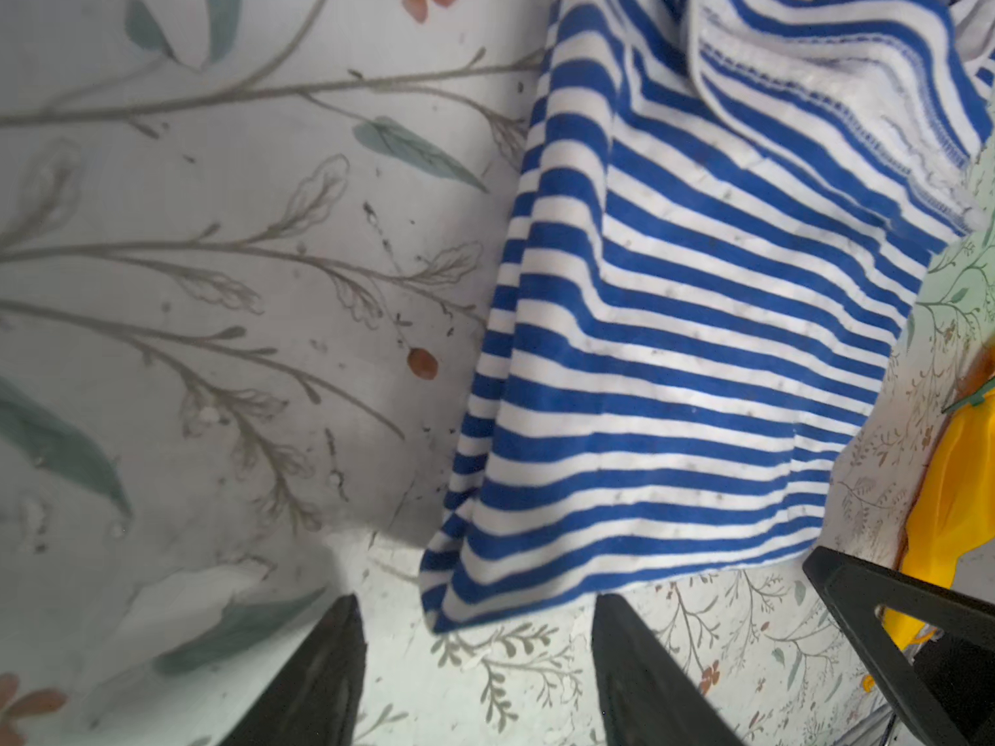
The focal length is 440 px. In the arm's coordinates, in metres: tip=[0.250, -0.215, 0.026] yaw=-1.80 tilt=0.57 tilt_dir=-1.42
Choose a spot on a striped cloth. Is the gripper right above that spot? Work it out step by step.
Striped cloth: pixel (758, 125)
Where the gripper would land: (456, 567)
Offset right in the image ≈ 0.072 m
Offset up in the image ≈ 0.098 m
Image right, in the arm's axes = (cos(yaw), sin(yaw)) = (cos(-1.80), sin(-1.80)) = (-0.227, -0.974)
Image up, in the arm's axes = (-sin(yaw), cos(yaw)) = (0.974, -0.227)
Move = offset right × image right + offset up × image up = 0.072 × (-0.227, -0.974) + 0.098 × (0.974, -0.227) = (0.079, -0.092) m
New position = tip + move = (0.250, -0.215) + (0.079, -0.092) = (0.329, -0.307) m
Length of the move = √(0.079² + (-0.092)²) = 0.121 m
Lined up (within 0.02 m)? 0.121 ≥ 0.02, so no
